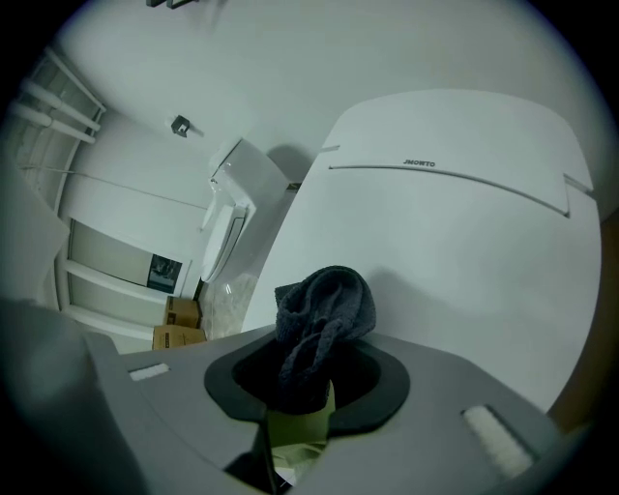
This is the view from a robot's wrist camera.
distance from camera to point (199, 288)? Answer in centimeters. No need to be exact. 217 cm
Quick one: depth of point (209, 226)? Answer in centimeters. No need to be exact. 145 cm
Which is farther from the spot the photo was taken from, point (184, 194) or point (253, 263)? point (184, 194)
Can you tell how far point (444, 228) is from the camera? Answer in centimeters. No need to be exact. 10 cm
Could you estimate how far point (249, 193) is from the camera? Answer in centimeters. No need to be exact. 60 cm
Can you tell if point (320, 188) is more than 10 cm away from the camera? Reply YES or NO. YES
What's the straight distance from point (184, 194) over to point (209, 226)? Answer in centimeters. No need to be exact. 88 cm
